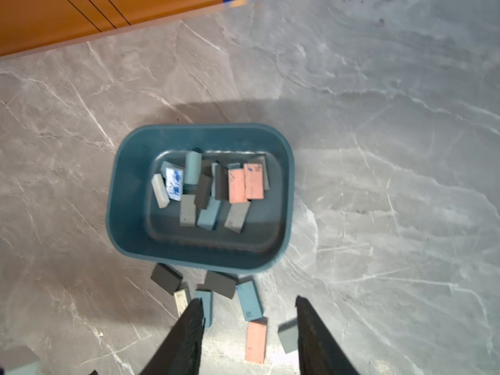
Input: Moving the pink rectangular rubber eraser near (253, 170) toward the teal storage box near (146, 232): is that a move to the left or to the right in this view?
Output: left
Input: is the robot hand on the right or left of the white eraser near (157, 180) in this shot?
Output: right
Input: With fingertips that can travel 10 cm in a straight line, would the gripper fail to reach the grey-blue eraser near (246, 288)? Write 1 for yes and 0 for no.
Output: 1
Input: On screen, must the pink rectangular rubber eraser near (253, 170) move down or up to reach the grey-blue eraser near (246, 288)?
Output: down
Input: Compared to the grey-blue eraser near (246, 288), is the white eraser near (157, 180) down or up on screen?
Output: up
